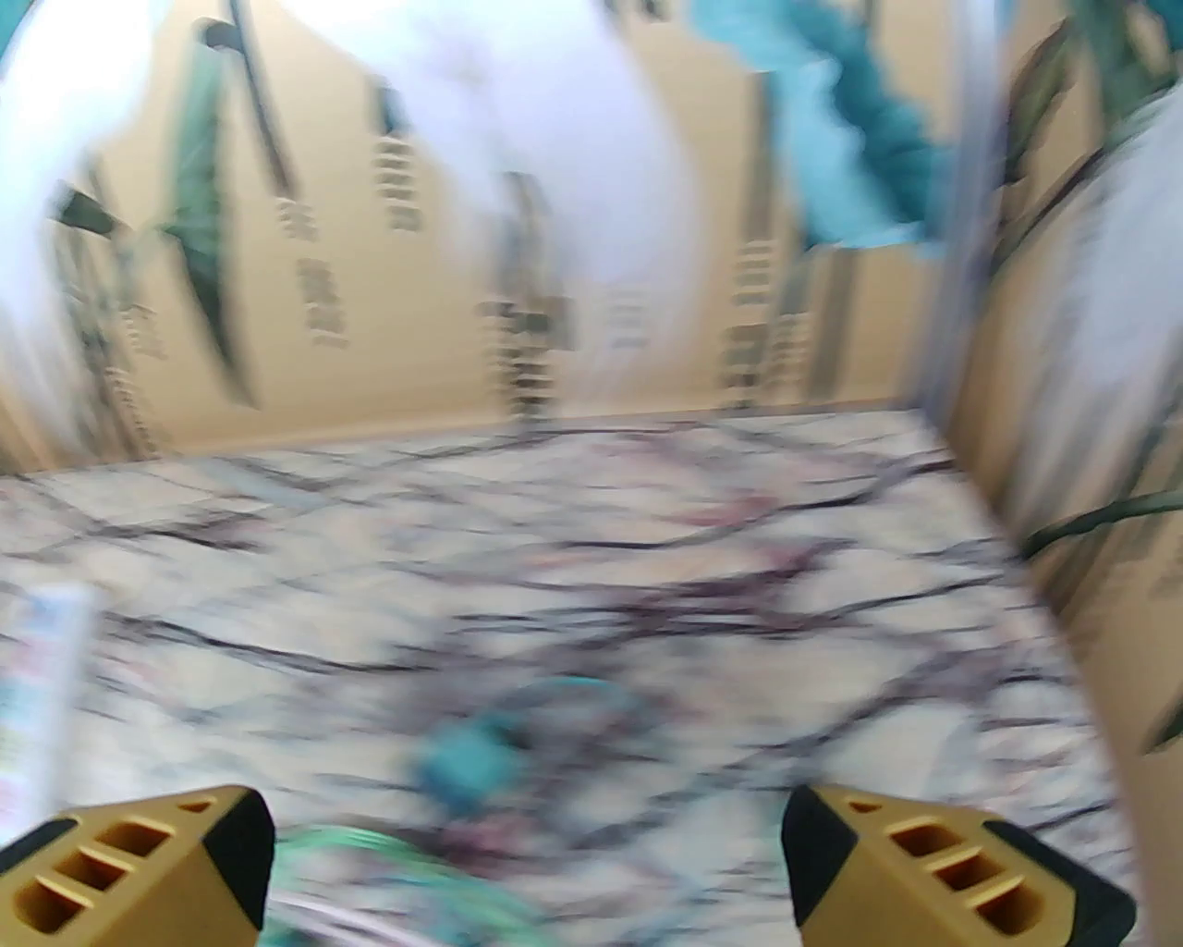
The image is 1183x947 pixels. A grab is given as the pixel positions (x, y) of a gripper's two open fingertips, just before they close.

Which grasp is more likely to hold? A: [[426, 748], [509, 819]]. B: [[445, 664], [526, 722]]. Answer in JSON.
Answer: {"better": "A", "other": "misses"}

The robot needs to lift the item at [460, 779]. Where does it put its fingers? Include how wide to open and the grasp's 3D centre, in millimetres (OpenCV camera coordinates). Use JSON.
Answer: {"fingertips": [[409, 748], [542, 809]], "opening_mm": 81, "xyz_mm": [-32, 157, 296]}

